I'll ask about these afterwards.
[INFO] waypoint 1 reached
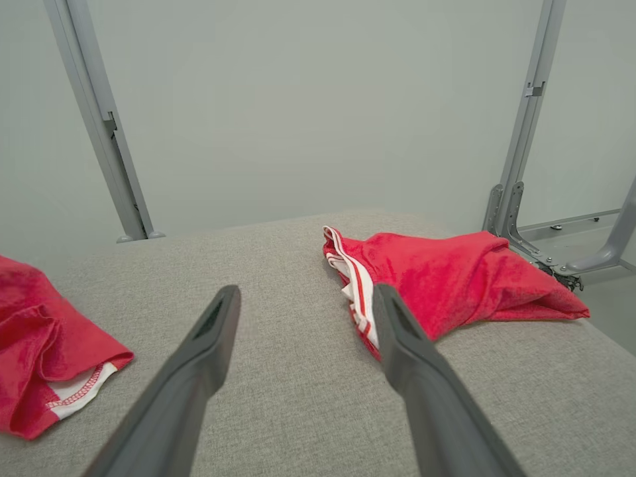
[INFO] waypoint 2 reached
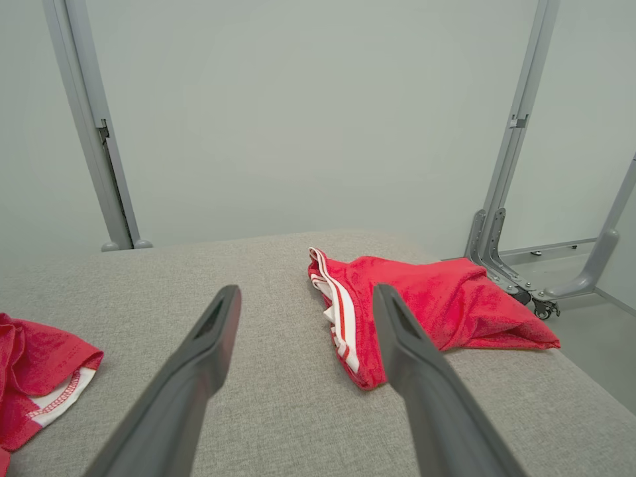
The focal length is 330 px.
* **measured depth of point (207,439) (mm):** 190
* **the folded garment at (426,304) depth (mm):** 287
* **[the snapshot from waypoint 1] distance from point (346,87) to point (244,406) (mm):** 670
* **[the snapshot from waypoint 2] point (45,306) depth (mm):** 292
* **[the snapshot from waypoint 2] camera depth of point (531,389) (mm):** 245
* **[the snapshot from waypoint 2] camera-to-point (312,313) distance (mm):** 307
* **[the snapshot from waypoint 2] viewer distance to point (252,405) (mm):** 214
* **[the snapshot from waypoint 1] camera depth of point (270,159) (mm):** 731
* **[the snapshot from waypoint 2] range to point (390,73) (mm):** 727
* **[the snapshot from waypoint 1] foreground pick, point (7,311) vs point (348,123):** point (7,311)
